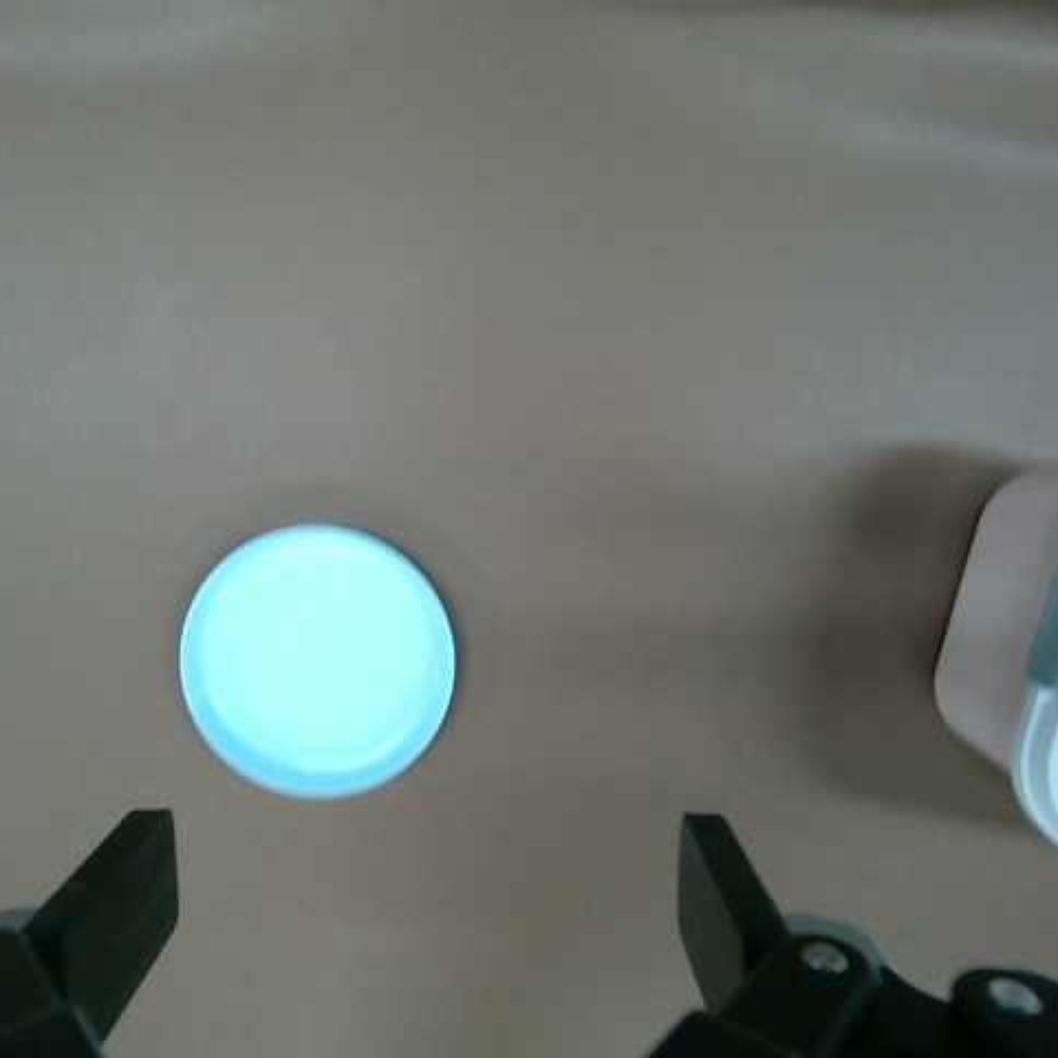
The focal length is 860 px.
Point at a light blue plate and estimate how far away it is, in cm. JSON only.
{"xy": [320, 638], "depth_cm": 59.5}
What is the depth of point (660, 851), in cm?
61.7
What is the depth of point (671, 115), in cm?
55.8
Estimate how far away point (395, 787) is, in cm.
60.9
